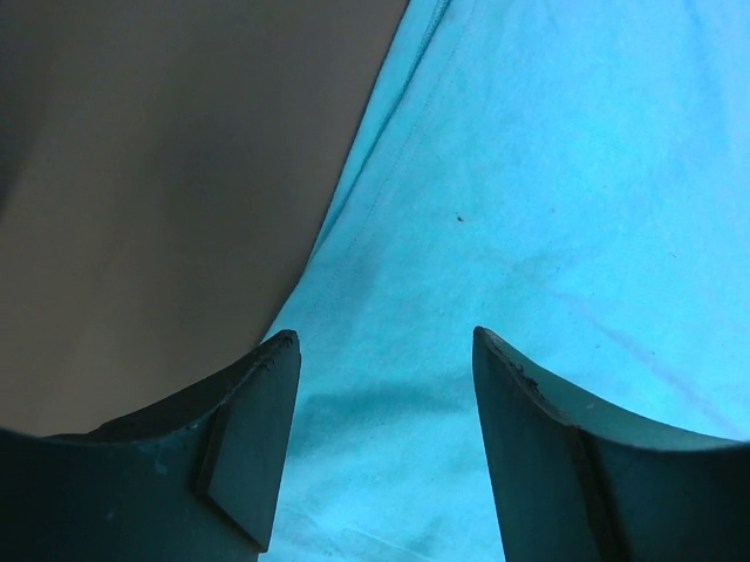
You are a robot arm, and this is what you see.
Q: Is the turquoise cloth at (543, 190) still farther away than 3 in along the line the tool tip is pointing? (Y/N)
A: Y
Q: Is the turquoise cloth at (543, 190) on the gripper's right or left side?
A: right
